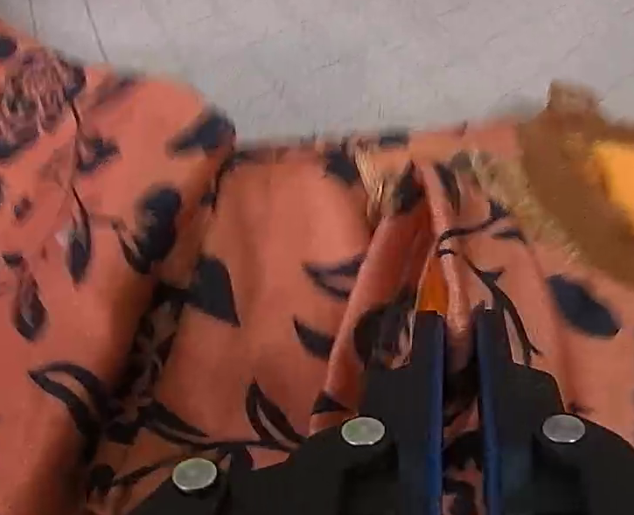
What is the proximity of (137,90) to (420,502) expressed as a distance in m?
0.198

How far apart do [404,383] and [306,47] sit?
238mm

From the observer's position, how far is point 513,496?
71mm

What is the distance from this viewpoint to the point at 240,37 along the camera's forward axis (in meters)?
0.292

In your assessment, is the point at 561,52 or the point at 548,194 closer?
the point at 548,194

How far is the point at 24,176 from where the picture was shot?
0.210 meters

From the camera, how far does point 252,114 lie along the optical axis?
0.850 feet

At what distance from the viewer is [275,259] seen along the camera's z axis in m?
0.197

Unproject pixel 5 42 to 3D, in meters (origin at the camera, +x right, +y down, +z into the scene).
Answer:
(-0.199, -0.118, 0.272)

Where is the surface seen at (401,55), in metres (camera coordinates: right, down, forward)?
(0.046, -0.115, 0.290)

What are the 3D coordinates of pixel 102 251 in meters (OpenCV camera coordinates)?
(-0.074, 0.000, 0.175)

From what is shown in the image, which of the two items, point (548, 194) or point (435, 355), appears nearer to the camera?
point (435, 355)

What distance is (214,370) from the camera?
17.8cm

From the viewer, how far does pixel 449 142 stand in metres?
0.225

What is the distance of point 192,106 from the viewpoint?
20.4 cm

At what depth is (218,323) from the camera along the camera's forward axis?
0.608 feet

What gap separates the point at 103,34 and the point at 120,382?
21.7cm

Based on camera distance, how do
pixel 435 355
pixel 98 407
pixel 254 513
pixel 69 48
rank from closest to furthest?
pixel 254 513, pixel 435 355, pixel 98 407, pixel 69 48

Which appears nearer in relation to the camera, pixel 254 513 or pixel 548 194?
pixel 254 513

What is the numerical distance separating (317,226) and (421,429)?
12.4cm

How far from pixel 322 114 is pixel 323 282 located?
0.104 metres

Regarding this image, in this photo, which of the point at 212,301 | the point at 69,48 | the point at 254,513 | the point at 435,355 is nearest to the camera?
the point at 254,513

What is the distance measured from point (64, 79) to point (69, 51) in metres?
0.058
